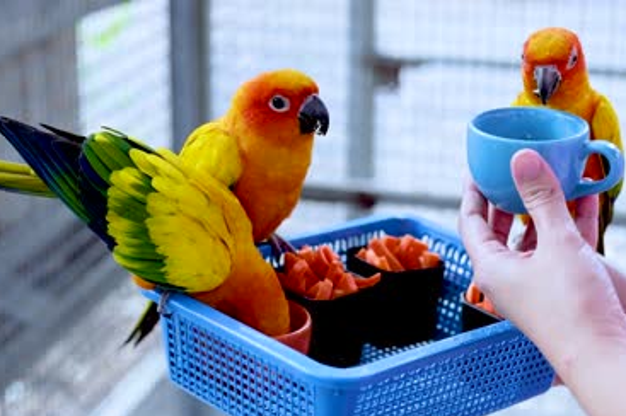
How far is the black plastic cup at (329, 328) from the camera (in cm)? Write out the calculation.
Opposite edges: (286, 291), (374, 291)
True span ≈ 4.4 cm
Span in the image = 374 - 286 = 88 px
Focal length ≈ 2090 px
Depth = focal length × true span / span in the image = 2090 × 4.4 / 88 = 104.5 cm
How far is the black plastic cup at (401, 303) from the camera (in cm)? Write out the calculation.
Opposite edges: (349, 249), (433, 337)
True span ≈ 6.3 cm
Span in the image = √((433 - 349)² + (337 - 249)²) = 122 px
Depth = focal length × true span / span in the image = 2090 × 6.3 / 122 = 107.9 cm
